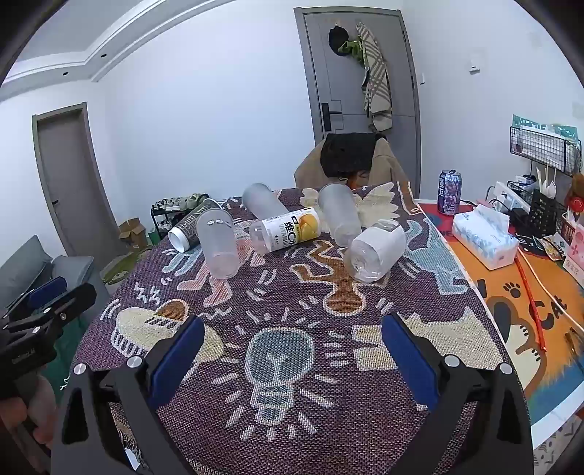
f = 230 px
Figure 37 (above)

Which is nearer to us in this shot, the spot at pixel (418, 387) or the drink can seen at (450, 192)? spot at pixel (418, 387)
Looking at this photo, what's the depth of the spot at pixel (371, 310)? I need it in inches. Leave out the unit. 10.8
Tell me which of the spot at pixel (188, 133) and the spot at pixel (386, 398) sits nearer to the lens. spot at pixel (386, 398)
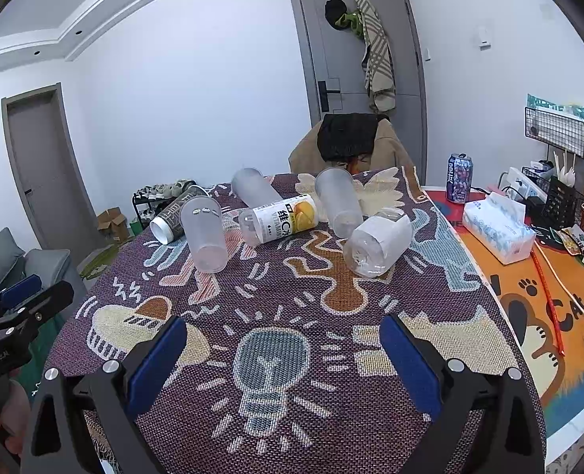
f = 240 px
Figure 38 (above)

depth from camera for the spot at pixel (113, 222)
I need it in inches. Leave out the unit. 84.2
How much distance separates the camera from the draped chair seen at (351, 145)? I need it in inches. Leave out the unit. 38.7
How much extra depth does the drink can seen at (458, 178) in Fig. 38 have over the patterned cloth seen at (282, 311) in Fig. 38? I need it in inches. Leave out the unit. 6.5
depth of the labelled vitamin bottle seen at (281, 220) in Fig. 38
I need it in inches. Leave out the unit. 15.7
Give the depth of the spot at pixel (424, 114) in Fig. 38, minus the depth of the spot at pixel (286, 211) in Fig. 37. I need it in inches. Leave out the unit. 39.7
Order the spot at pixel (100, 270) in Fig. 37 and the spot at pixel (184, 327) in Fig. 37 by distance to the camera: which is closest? spot at pixel (184, 327) in Fig. 37
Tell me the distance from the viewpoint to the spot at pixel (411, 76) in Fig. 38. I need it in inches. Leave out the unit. 53.2
